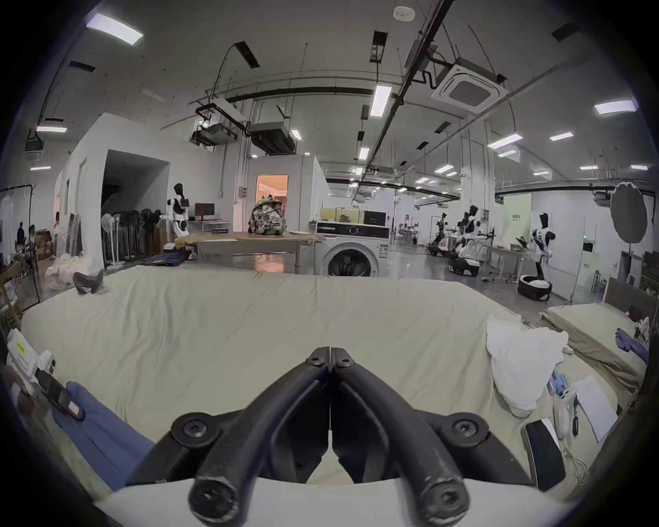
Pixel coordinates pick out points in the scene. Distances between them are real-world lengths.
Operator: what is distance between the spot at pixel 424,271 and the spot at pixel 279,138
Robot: The distance of the spot at pixel 424,271 from the spot at pixel 279,138 is about 17.3 ft.
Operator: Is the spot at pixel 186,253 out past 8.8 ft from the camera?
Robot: no
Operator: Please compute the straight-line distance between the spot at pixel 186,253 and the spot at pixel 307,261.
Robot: From the spot at pixel 186,253 to the spot at pixel 307,261 it is 3.1 ft.
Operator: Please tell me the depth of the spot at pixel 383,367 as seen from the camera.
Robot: The spot at pixel 383,367 lies at roughly 1.2 ft from the camera.
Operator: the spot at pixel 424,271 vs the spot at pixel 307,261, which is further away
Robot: Of the pair the spot at pixel 424,271 and the spot at pixel 307,261, the one farther out is the spot at pixel 424,271.
